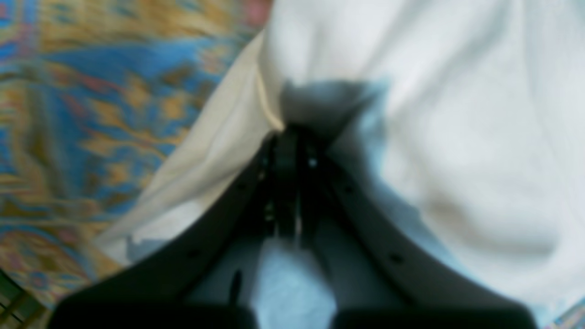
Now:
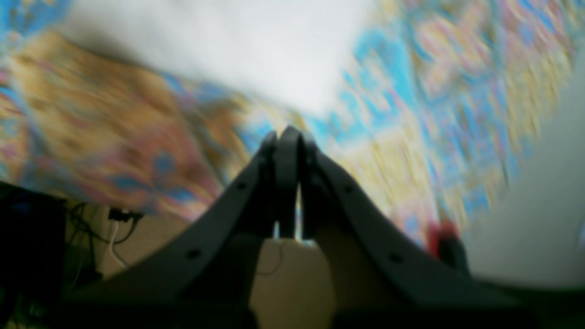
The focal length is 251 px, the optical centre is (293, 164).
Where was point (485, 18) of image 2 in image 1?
out of view
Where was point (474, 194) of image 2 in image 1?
out of view
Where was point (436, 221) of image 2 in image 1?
out of view
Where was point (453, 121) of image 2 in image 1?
out of view
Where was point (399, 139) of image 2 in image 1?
out of view
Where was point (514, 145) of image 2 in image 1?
out of view
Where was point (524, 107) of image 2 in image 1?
out of view
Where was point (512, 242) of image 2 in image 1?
out of view
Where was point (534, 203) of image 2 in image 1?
out of view
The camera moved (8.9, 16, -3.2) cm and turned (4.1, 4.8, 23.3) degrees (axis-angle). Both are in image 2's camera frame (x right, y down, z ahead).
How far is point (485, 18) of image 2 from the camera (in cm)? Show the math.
Match in image 1: out of view, so can't triangulate
Estimated depth ~ 21.2 cm
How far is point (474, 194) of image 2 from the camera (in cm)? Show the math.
Match in image 1: out of view, so can't triangulate
Estimated depth ~ 26.8 cm
